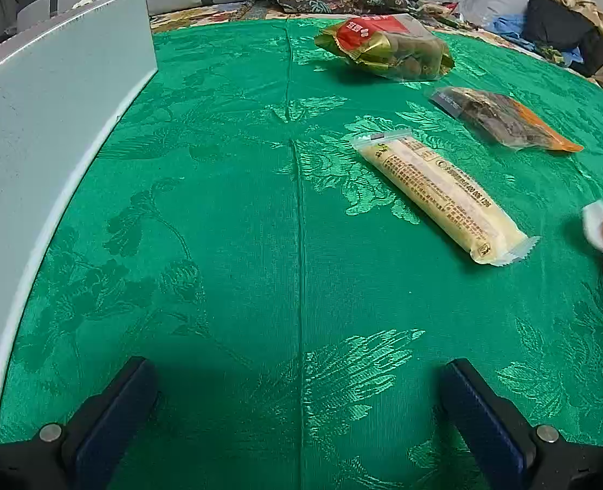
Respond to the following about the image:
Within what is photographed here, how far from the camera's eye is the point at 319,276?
13.4cm

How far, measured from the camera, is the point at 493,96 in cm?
23.6

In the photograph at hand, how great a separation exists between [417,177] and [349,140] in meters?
0.059

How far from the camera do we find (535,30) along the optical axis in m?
0.821

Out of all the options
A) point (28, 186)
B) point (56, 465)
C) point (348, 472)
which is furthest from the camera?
point (28, 186)

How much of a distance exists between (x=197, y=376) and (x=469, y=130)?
0.234 metres

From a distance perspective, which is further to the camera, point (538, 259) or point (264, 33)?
point (264, 33)

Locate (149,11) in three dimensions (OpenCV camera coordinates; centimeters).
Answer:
(-53.2, -84.5, 89.3)

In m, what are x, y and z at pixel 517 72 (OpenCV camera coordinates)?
(0.297, -0.242, 0.347)

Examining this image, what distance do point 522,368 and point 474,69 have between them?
0.355 meters

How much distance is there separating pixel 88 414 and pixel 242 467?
0.050 m

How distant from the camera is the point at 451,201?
14.4 cm

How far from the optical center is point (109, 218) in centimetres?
15.5

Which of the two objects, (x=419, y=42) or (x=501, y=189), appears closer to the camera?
(x=501, y=189)

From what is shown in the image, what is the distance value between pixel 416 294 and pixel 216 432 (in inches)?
3.60

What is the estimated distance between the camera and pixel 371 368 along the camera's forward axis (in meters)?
0.109

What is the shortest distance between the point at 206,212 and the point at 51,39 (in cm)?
14.3

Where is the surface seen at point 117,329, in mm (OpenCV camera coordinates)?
(-73, 33, 116)

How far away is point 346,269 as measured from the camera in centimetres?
13.6

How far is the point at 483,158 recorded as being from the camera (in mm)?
194

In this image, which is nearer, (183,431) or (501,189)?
(183,431)

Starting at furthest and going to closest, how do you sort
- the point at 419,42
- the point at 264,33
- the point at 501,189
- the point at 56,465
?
the point at 264,33
the point at 419,42
the point at 501,189
the point at 56,465

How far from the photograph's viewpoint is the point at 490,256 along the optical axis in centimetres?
12.9
